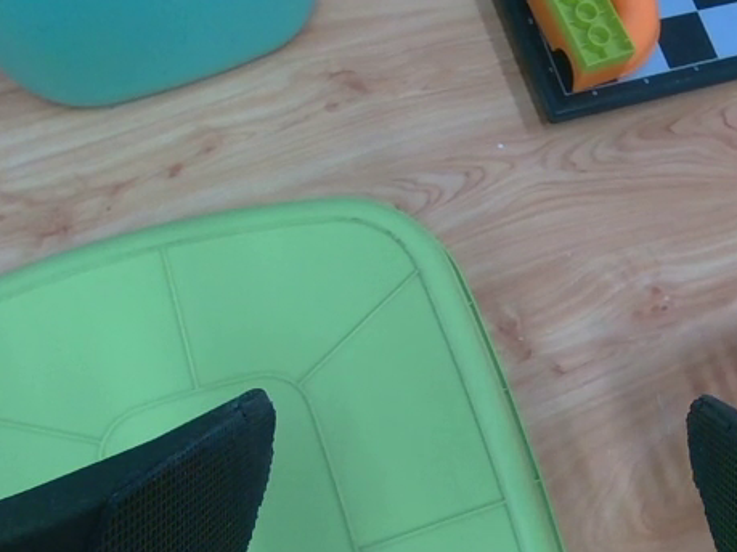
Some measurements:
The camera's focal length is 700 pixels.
Q1. The surface at (x=612, y=480): less than 10 centimeters from camera? (yes/no)
A1. No.

Q2. Which of the two, the surface at (x=106, y=400) or the surface at (x=424, y=29), is further from the camera?
A2. The surface at (x=424, y=29).

Q3. Find the depth of the surface at (x=543, y=10).
A3. 39.8 centimeters.

Q4. I want the one farther from the camera, the surface at (x=525, y=53) or the surface at (x=142, y=535).
A4. The surface at (x=525, y=53).

Q5. Please report the distance between the lens and the surface at (x=699, y=324).
A5. 38.2 centimeters.

Q6. I'm wondering how far the surface at (x=525, y=53) is from the surface at (x=543, y=10).
A6. 2.7 centimeters.

